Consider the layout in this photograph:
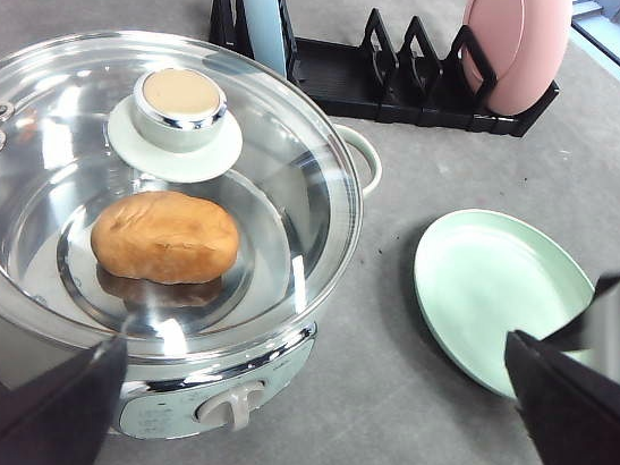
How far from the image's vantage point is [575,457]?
8.6cm

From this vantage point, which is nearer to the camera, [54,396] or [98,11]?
[54,396]

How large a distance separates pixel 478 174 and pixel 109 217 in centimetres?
43.6

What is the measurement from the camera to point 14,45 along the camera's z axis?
0.53 meters

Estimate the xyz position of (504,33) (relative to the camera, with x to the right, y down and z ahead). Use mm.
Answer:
(219, -223, 571)

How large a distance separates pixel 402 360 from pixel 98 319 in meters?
0.24

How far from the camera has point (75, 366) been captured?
3.75 inches

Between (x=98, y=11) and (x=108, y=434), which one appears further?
(x=98, y=11)

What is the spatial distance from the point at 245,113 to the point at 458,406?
292 millimetres

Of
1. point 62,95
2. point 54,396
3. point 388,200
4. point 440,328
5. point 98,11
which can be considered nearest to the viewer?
point 54,396

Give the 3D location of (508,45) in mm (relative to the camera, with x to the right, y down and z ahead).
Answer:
(220, -207, 565)

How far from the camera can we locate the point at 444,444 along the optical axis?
0.41 meters

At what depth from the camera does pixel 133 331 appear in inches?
14.17

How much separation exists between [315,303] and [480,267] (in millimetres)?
292

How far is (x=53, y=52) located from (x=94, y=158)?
0.08 metres

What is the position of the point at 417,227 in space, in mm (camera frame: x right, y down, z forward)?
(112, -5, 534)

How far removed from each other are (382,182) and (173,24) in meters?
0.31

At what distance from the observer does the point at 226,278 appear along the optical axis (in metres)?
0.39

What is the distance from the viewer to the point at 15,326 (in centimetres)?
23.8

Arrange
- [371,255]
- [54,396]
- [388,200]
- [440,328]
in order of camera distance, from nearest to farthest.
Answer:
[54,396]
[440,328]
[371,255]
[388,200]

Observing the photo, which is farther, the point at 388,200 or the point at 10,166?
the point at 388,200

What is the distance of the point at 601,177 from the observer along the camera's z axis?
26.64 inches

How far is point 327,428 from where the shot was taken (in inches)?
15.27
